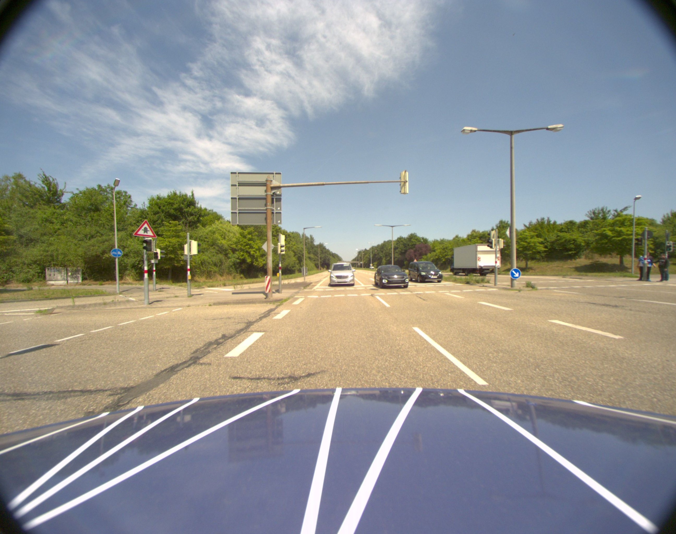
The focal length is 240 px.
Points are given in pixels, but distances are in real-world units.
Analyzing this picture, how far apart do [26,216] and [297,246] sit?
36339mm

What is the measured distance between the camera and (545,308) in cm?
821

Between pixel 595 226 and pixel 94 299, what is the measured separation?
58226mm

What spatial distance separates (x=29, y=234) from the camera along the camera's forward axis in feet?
72.2

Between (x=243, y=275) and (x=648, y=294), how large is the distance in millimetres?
35396

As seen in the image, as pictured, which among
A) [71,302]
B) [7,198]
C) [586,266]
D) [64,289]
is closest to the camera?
[71,302]

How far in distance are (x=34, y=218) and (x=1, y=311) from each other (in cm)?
2176

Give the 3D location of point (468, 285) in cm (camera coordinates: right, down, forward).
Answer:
(922, 112, 1696)

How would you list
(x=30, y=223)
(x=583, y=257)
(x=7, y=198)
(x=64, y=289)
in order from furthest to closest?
(x=583, y=257), (x=7, y=198), (x=30, y=223), (x=64, y=289)

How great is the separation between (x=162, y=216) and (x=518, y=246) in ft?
161

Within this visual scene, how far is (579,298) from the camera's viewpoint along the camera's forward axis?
10.2 m

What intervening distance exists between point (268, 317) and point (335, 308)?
2579 millimetres

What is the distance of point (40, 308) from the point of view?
36.5 ft

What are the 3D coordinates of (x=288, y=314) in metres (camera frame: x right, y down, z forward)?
(-1.77, 1.58, 8.35)

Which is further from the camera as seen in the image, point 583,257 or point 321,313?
point 583,257

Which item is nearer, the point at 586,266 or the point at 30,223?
the point at 30,223

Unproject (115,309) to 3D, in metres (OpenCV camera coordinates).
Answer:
(-9.80, 1.74, 10.39)

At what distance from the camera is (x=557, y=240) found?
35850mm

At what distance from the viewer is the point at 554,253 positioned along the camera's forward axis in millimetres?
36283

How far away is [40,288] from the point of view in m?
18.9

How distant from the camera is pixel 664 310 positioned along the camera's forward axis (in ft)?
24.4

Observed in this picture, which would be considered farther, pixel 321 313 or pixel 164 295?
pixel 164 295

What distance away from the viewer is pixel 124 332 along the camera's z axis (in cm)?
649
